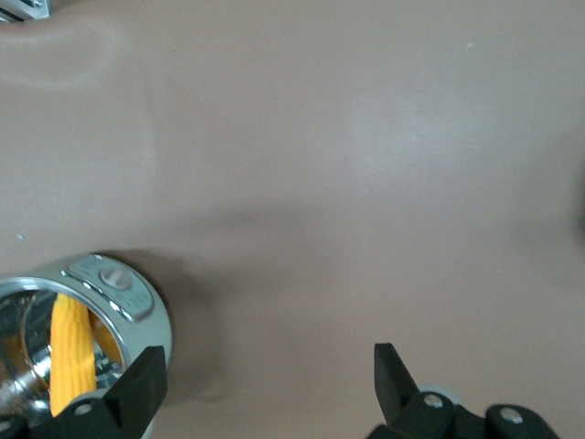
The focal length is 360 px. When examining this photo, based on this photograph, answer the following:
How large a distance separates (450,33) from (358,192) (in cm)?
24.2

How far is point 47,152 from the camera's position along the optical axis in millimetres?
526

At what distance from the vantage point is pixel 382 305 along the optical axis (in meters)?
0.523

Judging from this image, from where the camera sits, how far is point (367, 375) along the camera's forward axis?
21.18 inches

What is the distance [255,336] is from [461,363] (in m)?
0.313

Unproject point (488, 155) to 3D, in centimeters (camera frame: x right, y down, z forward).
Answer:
(26.7, -9.1, 48.3)

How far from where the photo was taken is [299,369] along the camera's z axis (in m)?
0.545

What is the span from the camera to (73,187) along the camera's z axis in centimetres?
53.0

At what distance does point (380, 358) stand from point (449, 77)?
453 millimetres

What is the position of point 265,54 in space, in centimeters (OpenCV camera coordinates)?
(-4.0, -23.0, 48.6)

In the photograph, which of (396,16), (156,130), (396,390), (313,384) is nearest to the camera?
(396,390)

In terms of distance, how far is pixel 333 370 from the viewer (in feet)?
1.777

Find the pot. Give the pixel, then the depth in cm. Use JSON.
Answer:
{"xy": [127, 303], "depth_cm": 44.5}

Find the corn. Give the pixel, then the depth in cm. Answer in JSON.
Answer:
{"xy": [71, 353], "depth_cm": 45.9}

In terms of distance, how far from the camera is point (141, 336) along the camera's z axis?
1.464 feet

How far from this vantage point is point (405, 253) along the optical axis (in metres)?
0.509

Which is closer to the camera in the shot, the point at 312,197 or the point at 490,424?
the point at 490,424

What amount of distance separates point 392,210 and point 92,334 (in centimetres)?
45.8

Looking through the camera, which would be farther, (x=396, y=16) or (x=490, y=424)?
(x=396, y=16)
